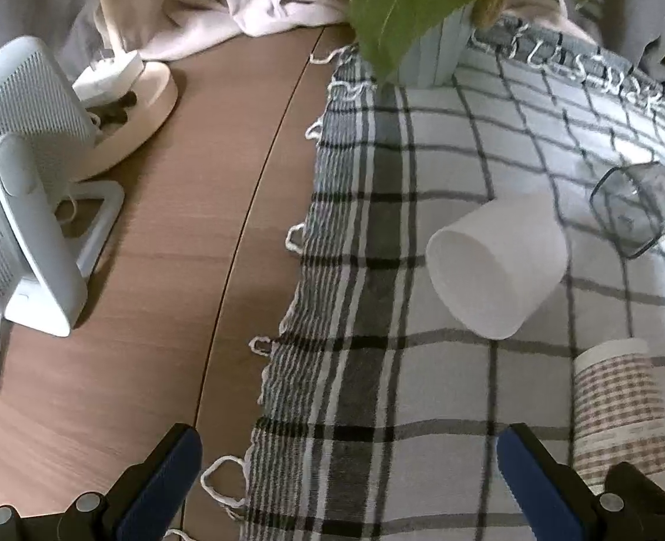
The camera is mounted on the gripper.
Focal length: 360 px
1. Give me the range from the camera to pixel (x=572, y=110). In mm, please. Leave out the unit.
321
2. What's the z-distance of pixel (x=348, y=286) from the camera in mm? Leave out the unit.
224
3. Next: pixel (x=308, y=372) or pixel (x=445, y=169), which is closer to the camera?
pixel (x=308, y=372)
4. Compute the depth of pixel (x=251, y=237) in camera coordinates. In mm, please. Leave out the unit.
254
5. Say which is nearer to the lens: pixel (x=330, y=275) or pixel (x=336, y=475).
pixel (x=336, y=475)
